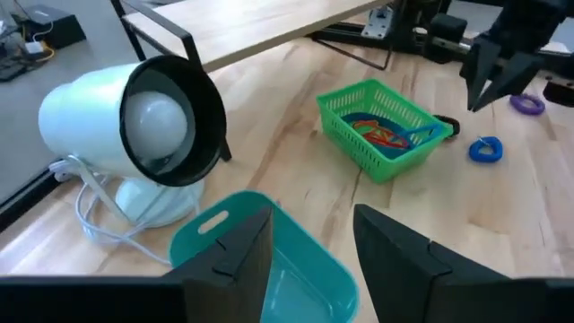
Please report the distance between the lens and pixel (122, 107). I need it in millimetres. Roughly 201 mm.
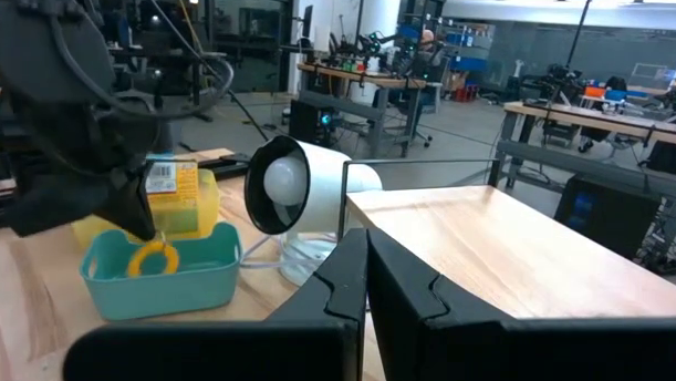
Please report the distance between the lens and pixel (558, 298). I need it in millimetres. Roughly 257 mm.
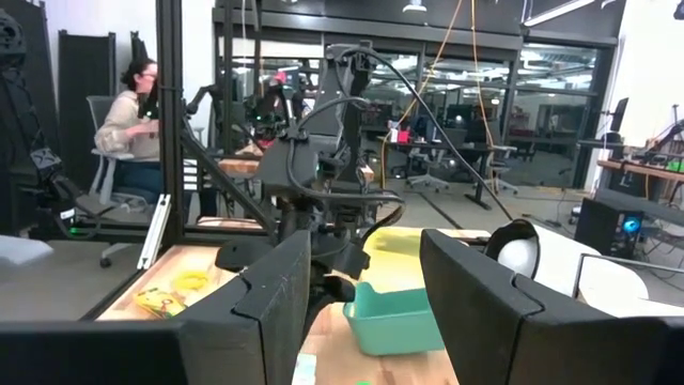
Please report the distance between the lens and pixel (400, 144). I need it in millimetres. Roughly 4002 mm.
